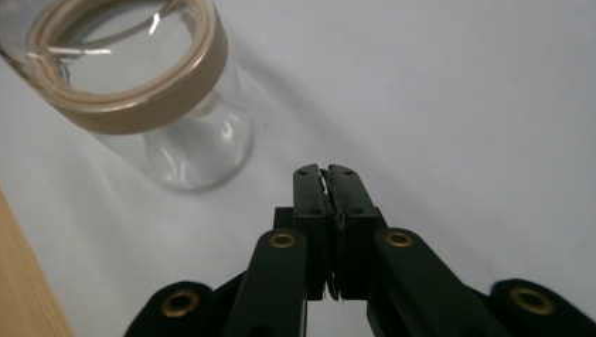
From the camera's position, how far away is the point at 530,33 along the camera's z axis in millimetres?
236

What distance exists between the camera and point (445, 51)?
0.231m

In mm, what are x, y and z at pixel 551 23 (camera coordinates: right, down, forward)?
(197, -113, 239)

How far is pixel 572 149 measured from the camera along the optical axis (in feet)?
0.643

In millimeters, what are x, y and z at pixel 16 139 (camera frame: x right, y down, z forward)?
(-200, -21, 216)

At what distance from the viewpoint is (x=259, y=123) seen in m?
0.213

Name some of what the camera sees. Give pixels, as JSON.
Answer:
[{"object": "tan ring", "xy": [149, 105]}]

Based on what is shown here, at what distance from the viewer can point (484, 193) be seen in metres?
0.187

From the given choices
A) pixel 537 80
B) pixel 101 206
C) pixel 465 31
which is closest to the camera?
pixel 101 206

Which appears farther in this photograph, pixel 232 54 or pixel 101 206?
pixel 232 54

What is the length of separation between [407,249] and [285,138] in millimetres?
151

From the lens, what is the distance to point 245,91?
224 millimetres

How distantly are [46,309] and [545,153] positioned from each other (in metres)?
0.312

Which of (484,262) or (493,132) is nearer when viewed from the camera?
(484,262)

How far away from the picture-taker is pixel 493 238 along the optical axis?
0.576 ft

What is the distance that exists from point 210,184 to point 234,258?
49mm

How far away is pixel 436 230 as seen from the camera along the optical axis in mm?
179

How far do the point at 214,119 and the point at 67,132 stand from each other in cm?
10.6
